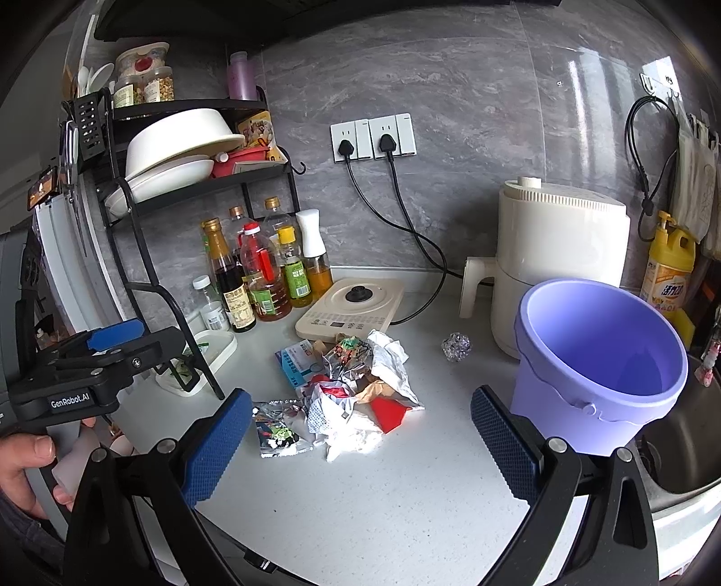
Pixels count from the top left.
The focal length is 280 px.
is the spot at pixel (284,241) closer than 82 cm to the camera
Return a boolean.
True
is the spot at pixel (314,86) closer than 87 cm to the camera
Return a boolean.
True
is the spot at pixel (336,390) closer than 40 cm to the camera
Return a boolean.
True
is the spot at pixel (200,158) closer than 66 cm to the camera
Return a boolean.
True
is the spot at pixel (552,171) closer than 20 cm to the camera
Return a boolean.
False
